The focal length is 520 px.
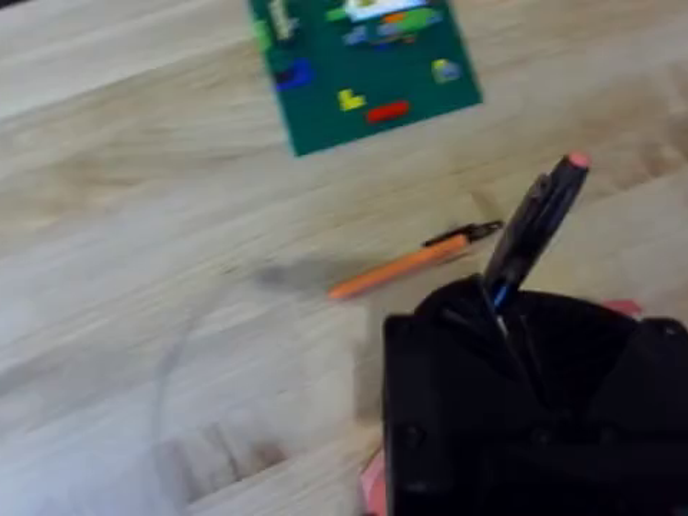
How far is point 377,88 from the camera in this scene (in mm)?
426

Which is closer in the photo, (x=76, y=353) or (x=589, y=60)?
(x=76, y=353)

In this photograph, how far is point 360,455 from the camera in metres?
0.383

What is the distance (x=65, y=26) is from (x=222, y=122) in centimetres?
14.8

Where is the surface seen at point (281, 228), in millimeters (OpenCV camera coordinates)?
(-48, -23, 410)

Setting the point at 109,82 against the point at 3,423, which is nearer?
the point at 3,423

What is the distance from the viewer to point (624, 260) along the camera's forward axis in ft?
1.345

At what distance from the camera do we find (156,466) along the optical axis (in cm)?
38.0

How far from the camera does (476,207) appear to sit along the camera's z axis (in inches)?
16.34

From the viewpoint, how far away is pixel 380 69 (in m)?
0.428

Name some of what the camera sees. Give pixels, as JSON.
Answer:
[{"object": "dark pen", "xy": [535, 222]}]

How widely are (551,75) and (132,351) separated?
1.315 feet

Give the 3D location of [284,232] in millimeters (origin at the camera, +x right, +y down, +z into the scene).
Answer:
(-46, -19, 409)

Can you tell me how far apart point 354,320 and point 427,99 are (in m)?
0.190

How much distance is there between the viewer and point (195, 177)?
16.34 inches

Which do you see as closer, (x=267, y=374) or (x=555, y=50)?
(x=267, y=374)

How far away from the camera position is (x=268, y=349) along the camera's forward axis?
0.395 metres

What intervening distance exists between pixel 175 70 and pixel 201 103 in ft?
0.114
